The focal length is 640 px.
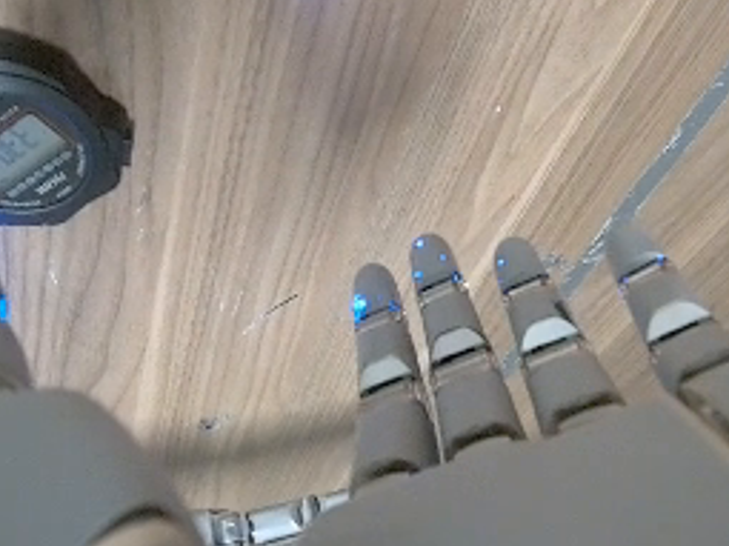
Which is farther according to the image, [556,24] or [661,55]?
[661,55]

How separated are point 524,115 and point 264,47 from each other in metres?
0.12

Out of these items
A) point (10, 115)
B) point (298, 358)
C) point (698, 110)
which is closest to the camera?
point (10, 115)

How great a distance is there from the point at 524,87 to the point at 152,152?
15.7cm

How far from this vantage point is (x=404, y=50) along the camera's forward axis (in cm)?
24.8

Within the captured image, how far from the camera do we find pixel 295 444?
1.497 feet

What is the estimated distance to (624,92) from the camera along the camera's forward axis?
0.975 feet

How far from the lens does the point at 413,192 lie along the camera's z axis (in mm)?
305

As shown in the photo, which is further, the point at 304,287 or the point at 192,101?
the point at 304,287

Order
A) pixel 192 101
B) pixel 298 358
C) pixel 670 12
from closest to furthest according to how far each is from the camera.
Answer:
pixel 192 101 → pixel 670 12 → pixel 298 358

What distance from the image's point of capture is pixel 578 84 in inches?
11.24

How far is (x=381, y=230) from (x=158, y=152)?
11.4 cm

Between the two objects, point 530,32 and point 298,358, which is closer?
point 530,32

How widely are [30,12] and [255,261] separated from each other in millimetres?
135

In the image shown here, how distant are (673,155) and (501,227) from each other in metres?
0.10

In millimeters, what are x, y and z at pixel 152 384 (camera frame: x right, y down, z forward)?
(-116, 57, 355)

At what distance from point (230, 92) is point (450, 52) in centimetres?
8.7

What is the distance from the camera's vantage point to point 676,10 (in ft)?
0.89

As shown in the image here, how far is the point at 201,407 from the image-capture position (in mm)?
386

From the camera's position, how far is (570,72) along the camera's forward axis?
27.9cm

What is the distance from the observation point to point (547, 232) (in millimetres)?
361

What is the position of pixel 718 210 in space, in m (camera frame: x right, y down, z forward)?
(0.226, -0.036, 0.396)

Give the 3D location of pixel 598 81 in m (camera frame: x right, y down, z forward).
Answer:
(0.107, -0.080, 0.288)
